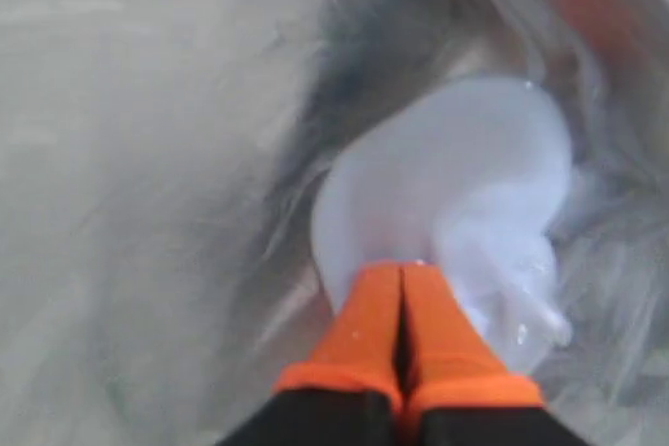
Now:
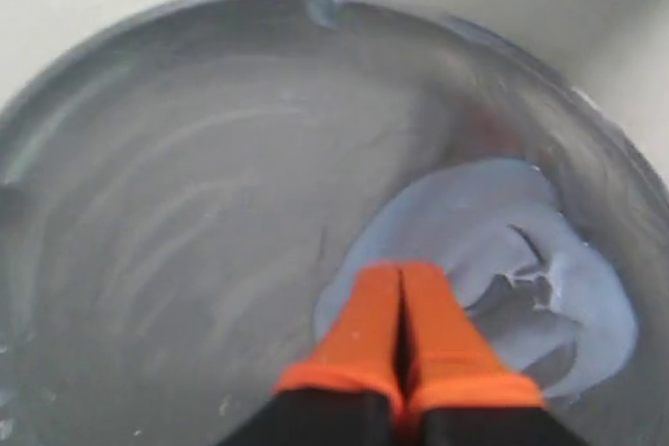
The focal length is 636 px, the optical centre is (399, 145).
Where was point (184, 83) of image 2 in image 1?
out of view
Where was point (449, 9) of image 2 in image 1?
out of view
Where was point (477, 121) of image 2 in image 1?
[444, 11]
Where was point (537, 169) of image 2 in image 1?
[543, 90]
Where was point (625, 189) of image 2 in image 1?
out of view
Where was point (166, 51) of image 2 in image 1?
out of view
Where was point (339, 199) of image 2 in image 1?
[206, 162]
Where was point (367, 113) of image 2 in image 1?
[242, 5]
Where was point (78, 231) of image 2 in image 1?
out of view
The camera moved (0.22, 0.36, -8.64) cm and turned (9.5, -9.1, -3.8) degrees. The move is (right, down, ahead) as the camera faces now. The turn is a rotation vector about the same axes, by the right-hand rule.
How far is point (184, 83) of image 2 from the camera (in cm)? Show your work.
In image 1: out of view, so can't triangulate
Estimated depth ≈ 20.2 cm
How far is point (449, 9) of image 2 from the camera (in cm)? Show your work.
In image 1: out of view, so can't triangulate
Estimated depth ≈ 19.6 cm
